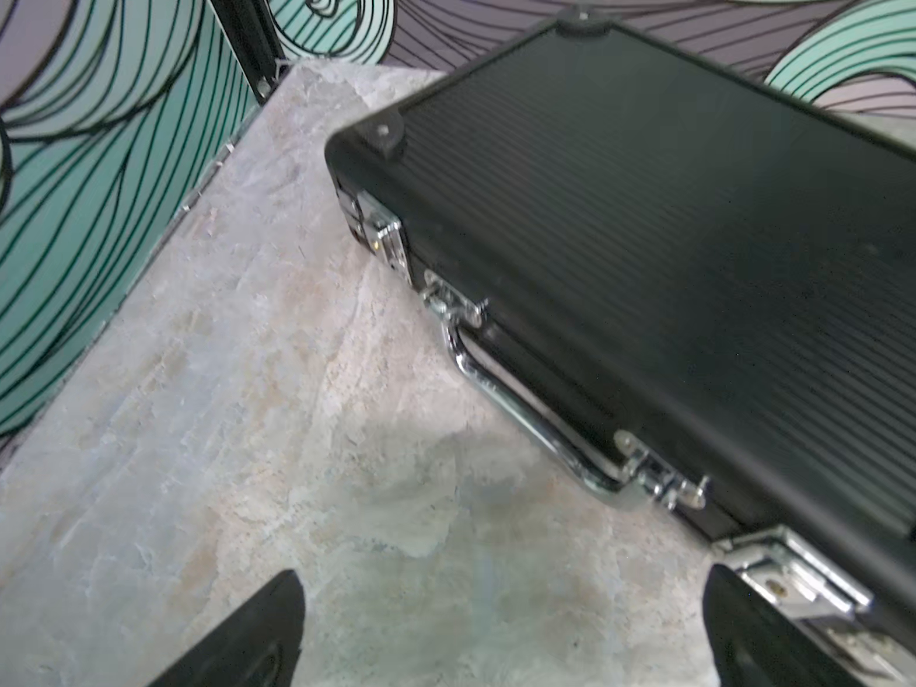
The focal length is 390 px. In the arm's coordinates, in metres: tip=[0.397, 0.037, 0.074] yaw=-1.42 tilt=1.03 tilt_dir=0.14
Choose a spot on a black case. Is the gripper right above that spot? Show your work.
Black case: pixel (757, 290)
Going straight down, the gripper lands at: (501, 596)
Offset right in the picture ≈ 0.102 m
Offset up in the picture ≈ 0.096 m
Picture right, in the arm's axes = (cos(yaw), sin(yaw)) = (cos(-1.42), sin(-1.42)) = (0.150, -0.989)
Picture up, in the arm's axes = (-sin(yaw), cos(yaw)) = (0.989, 0.150)
Move = offset right * picture right + offset up * picture up = 0.102 * (0.150, -0.989) + 0.096 * (0.989, 0.150) = (0.110, -0.086) m
Target = tip + move = (0.397, 0.037) + (0.110, -0.086) = (0.507, -0.049) m
Length of the move = sqrt(0.110^2 + (-0.086)^2) = 0.140 m
Lined up (within 0.02 m)? 0.140 >= 0.02, so no
